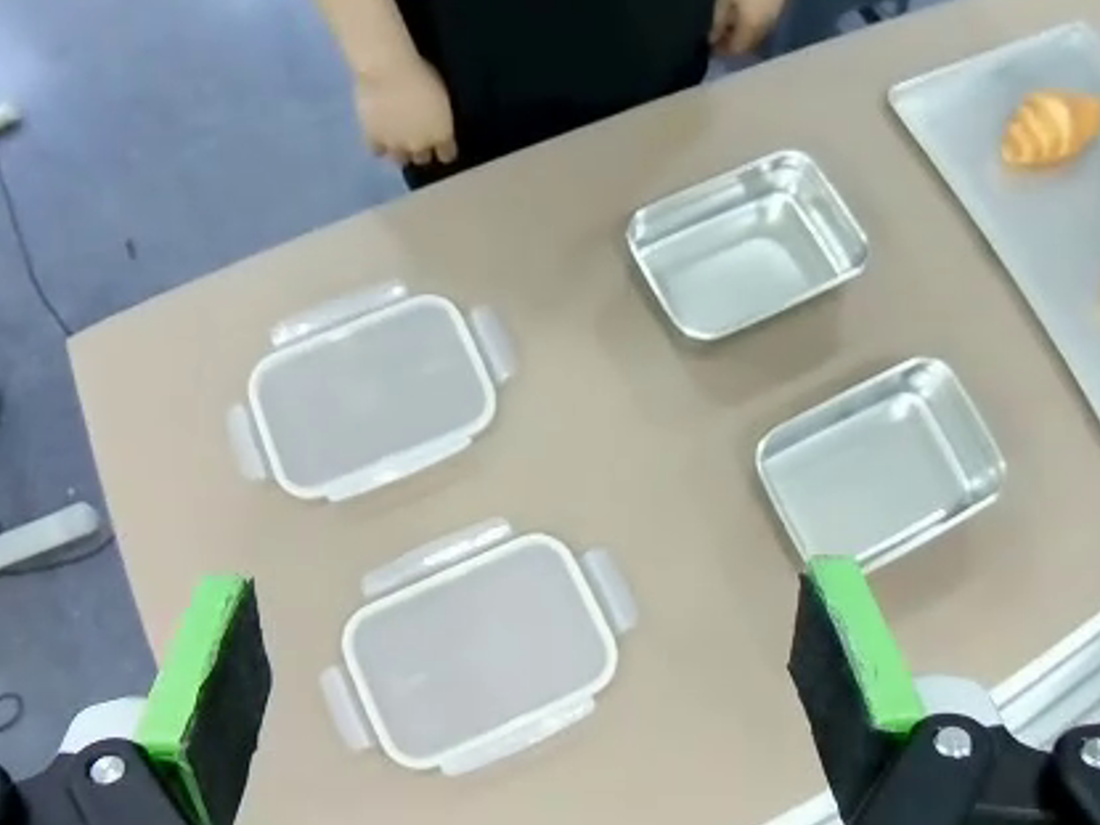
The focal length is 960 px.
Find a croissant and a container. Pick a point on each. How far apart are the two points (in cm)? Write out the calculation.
Croissant: at (1056, 123), depth ≈ 82.3 cm
Container: at (746, 245), depth ≈ 82.6 cm
Difference across the image ≈ 34.5 cm
Depth difference = 82.6 − 82.3 = 0.3 cm
Straight-line distance = √(difference across the image² + depth difference²) = √(34.5² + 0.3²) = 34.5 cm
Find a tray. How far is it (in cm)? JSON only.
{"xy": [1056, 224], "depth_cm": 83.1}
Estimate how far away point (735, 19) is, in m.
0.93
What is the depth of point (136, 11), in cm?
208.8
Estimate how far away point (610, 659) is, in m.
0.68
